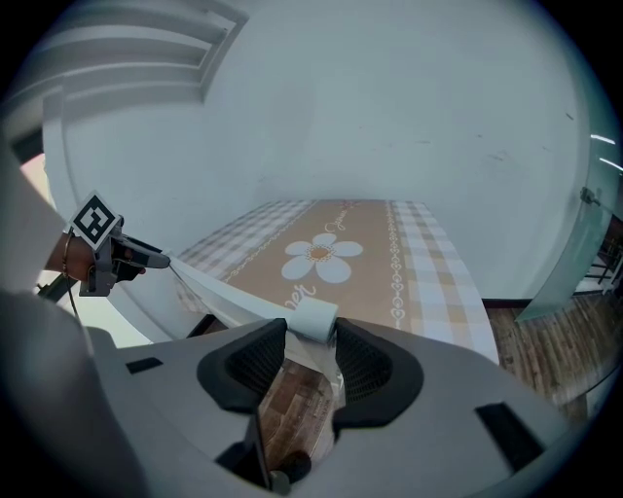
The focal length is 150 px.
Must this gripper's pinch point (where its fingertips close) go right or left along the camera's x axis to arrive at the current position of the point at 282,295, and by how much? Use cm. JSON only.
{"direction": "left", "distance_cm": 3.5}

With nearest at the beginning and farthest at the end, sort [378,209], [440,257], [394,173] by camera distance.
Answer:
[440,257]
[378,209]
[394,173]

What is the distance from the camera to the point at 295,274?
0.27 meters

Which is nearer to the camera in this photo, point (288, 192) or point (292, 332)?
point (292, 332)

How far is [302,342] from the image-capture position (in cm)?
10.8

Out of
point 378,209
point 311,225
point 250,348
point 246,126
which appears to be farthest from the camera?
point 246,126

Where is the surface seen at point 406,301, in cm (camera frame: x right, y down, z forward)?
(14.3, 8.0, 18.5)

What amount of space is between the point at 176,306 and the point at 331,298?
1.09m

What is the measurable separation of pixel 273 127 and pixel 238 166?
0.36 meters

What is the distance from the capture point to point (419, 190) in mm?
553

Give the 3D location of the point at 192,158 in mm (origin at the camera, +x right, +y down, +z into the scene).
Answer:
(-771, -590, 739)

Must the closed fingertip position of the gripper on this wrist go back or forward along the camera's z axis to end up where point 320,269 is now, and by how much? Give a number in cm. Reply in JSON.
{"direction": "forward", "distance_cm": 16.8}

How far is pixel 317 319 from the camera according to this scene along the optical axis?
0.330 feet

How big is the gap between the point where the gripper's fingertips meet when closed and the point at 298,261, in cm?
20.2

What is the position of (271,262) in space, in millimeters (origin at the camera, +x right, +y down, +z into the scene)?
(-82, 34, 318)

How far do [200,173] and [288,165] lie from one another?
645mm

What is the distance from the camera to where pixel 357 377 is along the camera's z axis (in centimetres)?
7.1

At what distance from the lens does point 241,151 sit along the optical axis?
0.79 meters

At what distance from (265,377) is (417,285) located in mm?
241

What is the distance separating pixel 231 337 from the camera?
7.1 centimetres

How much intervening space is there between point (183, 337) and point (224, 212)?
38.56 inches

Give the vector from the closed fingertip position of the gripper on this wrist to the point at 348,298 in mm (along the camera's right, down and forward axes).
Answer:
(68, 25, 104)

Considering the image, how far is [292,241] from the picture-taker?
1.246ft

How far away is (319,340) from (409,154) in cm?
74.5

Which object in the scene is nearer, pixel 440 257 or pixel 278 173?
pixel 440 257

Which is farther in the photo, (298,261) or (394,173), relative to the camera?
(394,173)

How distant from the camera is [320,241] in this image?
1.179ft
